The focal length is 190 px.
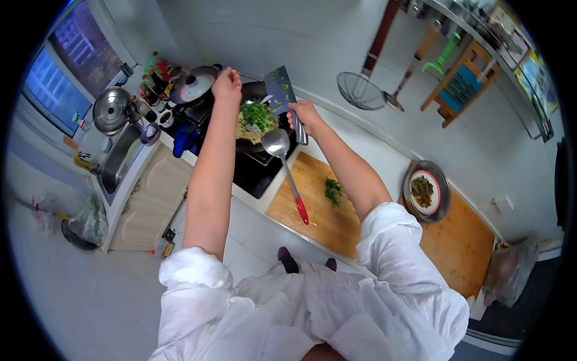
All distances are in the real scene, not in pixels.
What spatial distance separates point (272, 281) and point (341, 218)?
0.458 m

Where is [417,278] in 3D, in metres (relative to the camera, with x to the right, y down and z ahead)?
(0.162, 0.117, 0.164)

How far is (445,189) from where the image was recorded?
25.40 inches

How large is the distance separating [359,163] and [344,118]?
1.894 ft

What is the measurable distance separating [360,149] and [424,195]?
42.1 centimetres

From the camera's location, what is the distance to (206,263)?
0.196 metres

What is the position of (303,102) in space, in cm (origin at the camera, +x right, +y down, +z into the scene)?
(4.0, -20.7, 43.5)

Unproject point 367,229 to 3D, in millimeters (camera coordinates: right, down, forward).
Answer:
(128, 73, 271)

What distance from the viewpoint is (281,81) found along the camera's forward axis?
49.3 centimetres

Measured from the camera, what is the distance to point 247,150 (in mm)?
720

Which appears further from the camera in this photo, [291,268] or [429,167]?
[429,167]

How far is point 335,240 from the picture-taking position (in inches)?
26.24

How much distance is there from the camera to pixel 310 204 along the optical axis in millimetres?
706

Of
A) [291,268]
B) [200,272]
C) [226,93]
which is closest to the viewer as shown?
[200,272]

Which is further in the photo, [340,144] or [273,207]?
[273,207]

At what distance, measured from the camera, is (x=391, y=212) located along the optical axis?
25.7 centimetres

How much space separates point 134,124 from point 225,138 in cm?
114.9

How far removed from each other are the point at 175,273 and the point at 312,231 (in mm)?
563

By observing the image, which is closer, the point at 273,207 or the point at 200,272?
the point at 200,272

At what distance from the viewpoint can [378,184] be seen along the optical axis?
31.8cm

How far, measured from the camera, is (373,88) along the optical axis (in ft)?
1.417

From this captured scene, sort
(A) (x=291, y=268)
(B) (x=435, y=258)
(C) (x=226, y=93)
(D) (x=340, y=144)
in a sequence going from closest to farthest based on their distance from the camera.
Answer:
(C) (x=226, y=93) → (D) (x=340, y=144) → (A) (x=291, y=268) → (B) (x=435, y=258)

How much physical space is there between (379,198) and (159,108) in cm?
117.0
